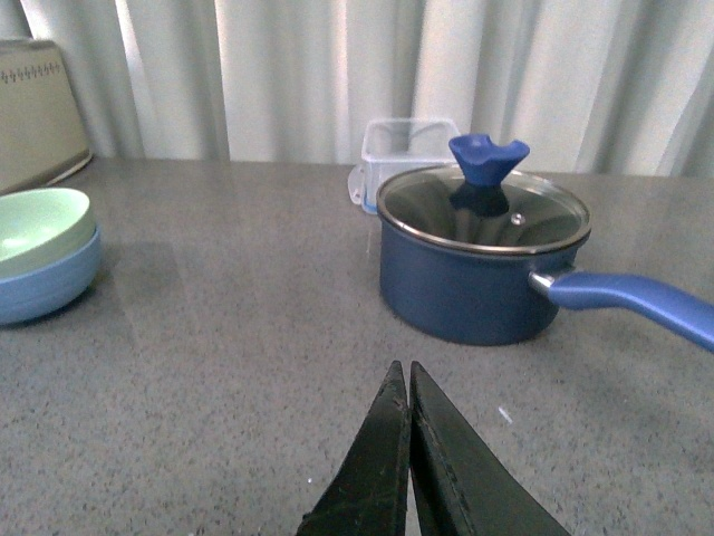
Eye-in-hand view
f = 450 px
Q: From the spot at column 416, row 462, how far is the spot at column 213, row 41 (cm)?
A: 74.5 cm
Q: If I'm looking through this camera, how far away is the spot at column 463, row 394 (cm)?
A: 30.6 cm
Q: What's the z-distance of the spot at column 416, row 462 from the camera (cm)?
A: 8.2 cm
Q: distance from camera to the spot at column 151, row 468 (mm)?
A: 256 mm
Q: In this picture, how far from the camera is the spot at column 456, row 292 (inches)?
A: 12.8 in
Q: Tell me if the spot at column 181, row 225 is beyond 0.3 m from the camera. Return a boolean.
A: True
